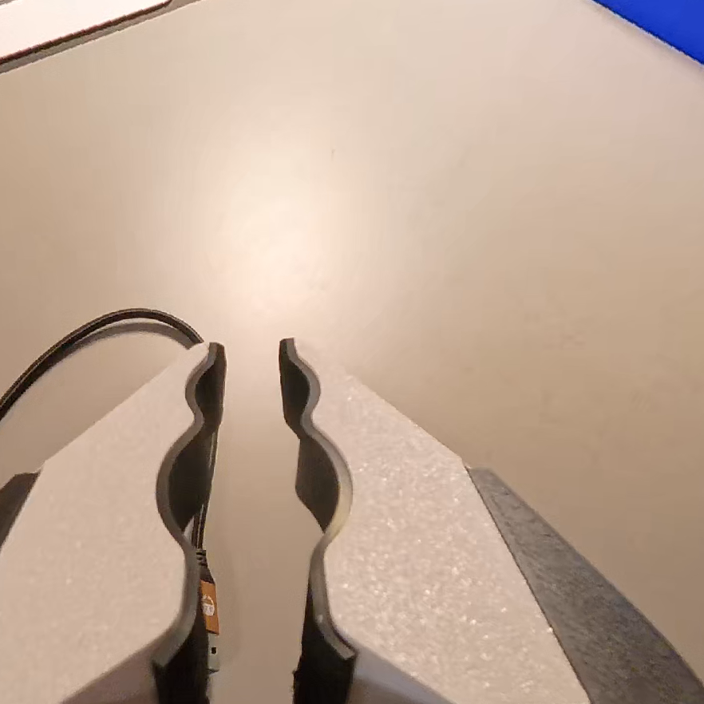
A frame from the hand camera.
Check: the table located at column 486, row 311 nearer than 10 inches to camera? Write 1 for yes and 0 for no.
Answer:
0
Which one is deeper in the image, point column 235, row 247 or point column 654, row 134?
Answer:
Point column 654, row 134.
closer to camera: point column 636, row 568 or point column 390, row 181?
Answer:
Point column 636, row 568.
